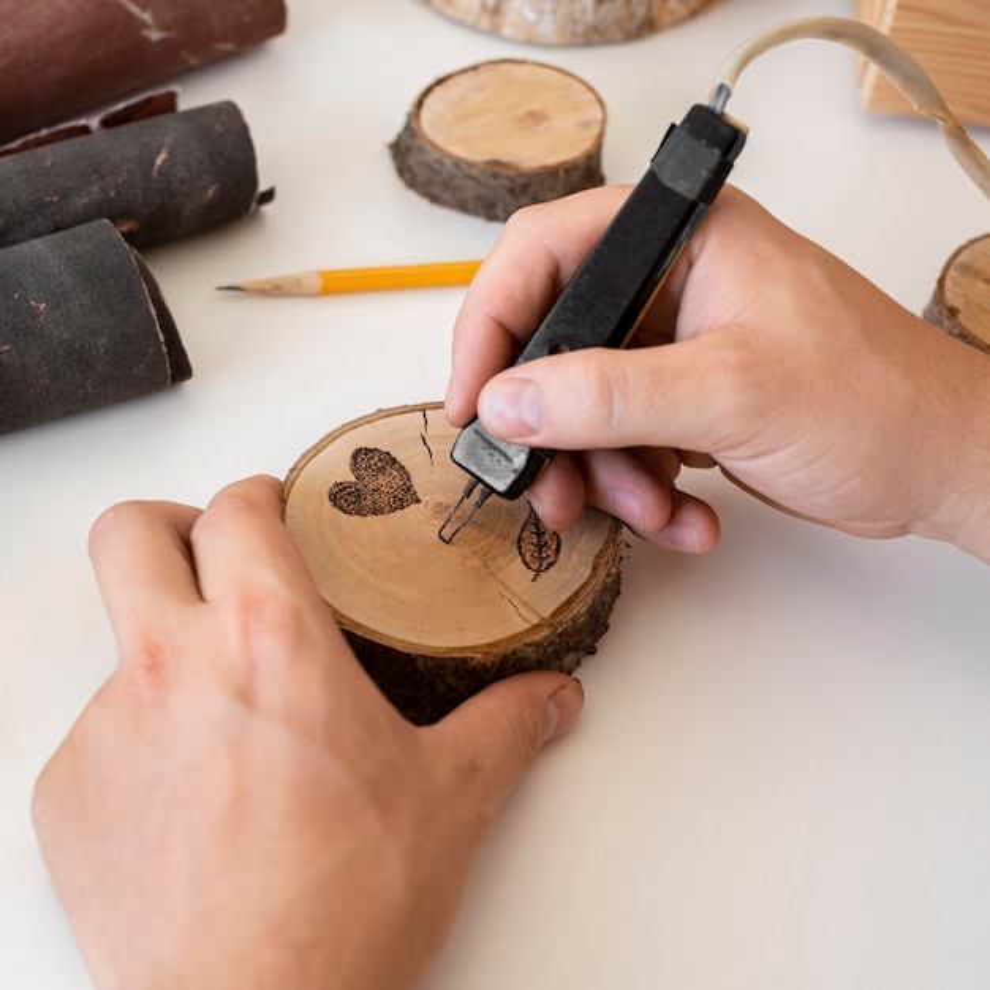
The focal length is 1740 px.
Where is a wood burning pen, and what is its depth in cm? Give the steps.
Position in the image: (609, 288)
Edge pixels: (442, 538), (723, 95)
Apparent size = √((723 − 442)² + (538 − 95)²) = 525 px
Real size ≈ 14.2 cm
Depth = focal length × real size ÷ apparent size = 1740 × 14.2 ÷ 525 = 47.1 cm
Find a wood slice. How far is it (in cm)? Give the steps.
Position in the image: (435, 581)
Edge pixels: (293, 467), (581, 657)
Apparent size = √((581 − 293)² + (657 − 467)²) = 345 px
Real size ≈ 9.9 cm
Depth = focal length × real size ÷ apparent size = 1740 × 9.9 ÷ 345 = 49.9 cm
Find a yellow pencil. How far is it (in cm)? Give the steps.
Position in the image: (366, 280)
Edge pixels: (217, 287), (479, 264)
Apparent size = √((479 − 217)² + (287 − 264)²) = 263 px
Real size ≈ 9.5 cm
Depth = focal length × real size ÷ apparent size = 1740 × 9.5 ÷ 263 = 62.9 cm
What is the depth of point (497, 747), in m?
0.469
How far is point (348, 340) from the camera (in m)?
0.611
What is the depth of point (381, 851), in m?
0.426
